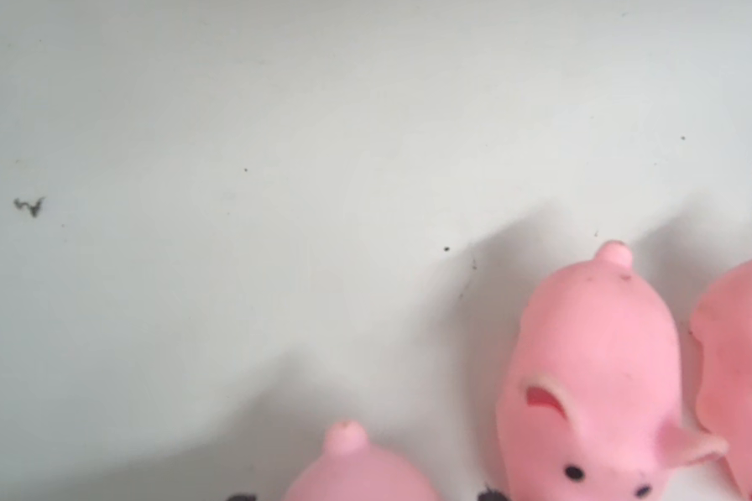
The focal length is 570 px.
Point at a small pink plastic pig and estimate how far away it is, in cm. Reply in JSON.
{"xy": [597, 441], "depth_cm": 9.1}
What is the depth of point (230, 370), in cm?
11.6
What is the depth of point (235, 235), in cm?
13.2
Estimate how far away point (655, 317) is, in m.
0.10
